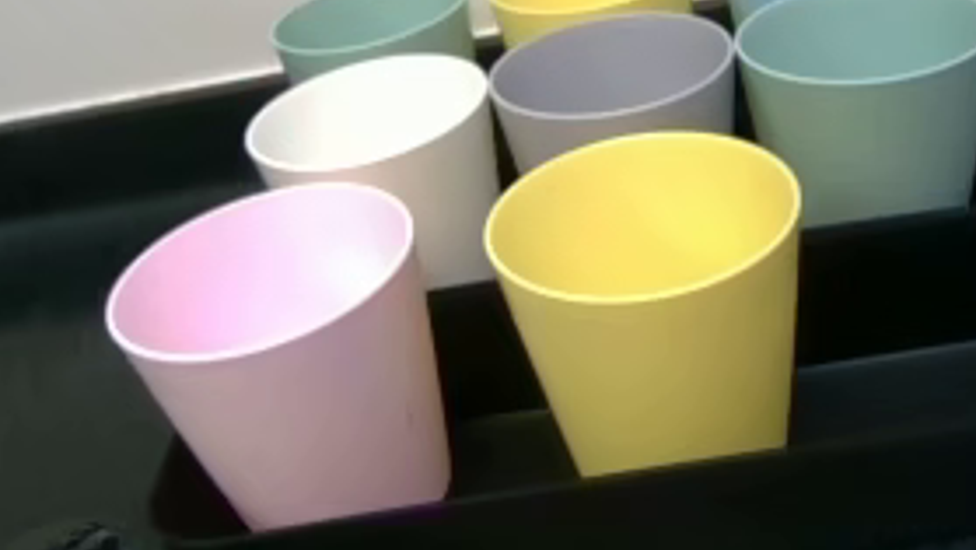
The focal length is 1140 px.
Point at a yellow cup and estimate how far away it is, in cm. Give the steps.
Location: (641, 239)
Endpoints: (631, 139), (679, 461)
Apparent size = sqrt((679 - 631)^2 + (461 - 139)^2) = 326 px
Actual size ≈ 8.9 cm
Depth = focal length * actual size / apparent size = 1140 * 8.9 / 326 = 31.1 cm
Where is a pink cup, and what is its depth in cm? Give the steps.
Location: (267, 306)
Endpoints: (248, 201), (300, 523)
Apparent size = sqrt((300 - 248)^2 + (523 - 201)^2) = 326 px
Actual size ≈ 9.1 cm
Depth = focal length * actual size / apparent size = 1140 * 9.1 / 326 = 31.8 cm
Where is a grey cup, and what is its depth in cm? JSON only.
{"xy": [624, 71], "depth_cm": 39.2}
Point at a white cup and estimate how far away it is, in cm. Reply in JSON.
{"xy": [400, 106], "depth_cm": 37.9}
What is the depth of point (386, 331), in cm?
27.7
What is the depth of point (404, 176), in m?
0.34
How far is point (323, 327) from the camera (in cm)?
25.8
